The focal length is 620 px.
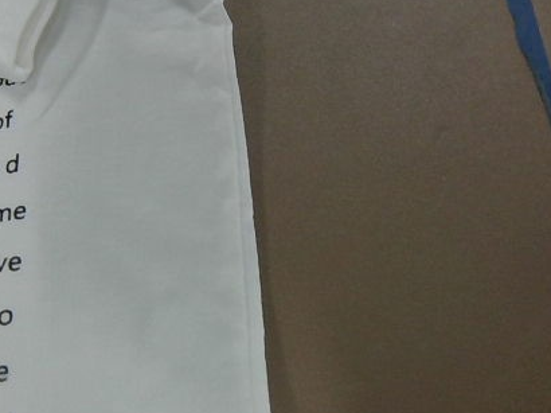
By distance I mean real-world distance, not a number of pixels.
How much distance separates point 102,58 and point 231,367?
15.3 centimetres

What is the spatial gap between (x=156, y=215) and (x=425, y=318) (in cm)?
11.6

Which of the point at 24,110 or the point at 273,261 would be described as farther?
the point at 24,110

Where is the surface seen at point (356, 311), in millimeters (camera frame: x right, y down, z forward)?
(31, 40, 240)

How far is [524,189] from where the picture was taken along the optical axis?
241mm

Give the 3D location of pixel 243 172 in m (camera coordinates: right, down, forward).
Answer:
(-0.013, -0.014, 0.260)

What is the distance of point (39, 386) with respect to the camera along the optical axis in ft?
0.822

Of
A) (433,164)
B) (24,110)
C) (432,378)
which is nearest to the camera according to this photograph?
(432,378)

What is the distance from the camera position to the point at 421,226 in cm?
24.4

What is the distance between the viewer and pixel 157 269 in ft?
0.837

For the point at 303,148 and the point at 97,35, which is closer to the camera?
the point at 303,148

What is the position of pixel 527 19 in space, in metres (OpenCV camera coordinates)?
(0.106, -0.079, 0.258)

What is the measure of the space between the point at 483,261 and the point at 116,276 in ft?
0.479

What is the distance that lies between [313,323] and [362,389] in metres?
0.030

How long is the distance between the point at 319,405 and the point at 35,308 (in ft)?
0.404

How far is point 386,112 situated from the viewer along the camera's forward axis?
259 millimetres

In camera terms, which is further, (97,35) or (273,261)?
(97,35)

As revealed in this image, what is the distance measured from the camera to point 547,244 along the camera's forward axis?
0.234 metres

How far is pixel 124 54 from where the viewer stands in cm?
28.6

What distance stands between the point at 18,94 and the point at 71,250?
0.273ft

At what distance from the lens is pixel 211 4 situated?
0.280 m

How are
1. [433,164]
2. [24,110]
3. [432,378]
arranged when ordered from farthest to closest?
[24,110], [433,164], [432,378]

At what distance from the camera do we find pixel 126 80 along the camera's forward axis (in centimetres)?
28.3
